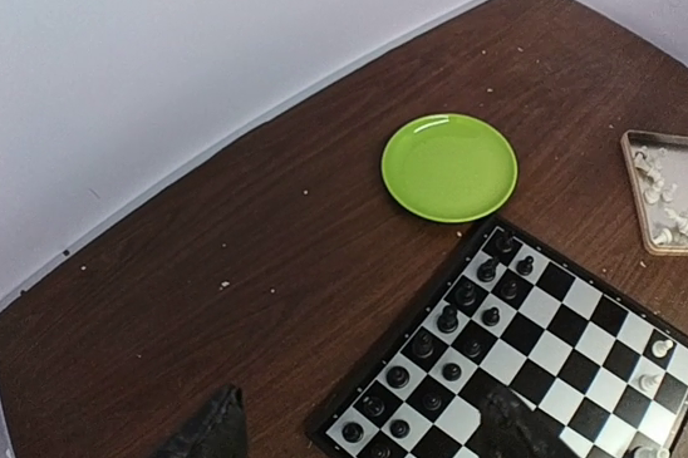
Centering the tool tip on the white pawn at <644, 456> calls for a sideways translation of 240mm right.
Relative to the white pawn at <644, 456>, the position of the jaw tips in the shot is higher.
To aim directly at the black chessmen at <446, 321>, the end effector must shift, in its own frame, down.
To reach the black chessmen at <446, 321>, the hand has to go right.
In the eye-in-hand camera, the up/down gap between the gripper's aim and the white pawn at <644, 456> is 223mm down.
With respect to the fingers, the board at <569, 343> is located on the right.
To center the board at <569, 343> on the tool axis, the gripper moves 185mm right and 175mm down.
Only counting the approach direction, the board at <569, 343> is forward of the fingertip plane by 184mm.
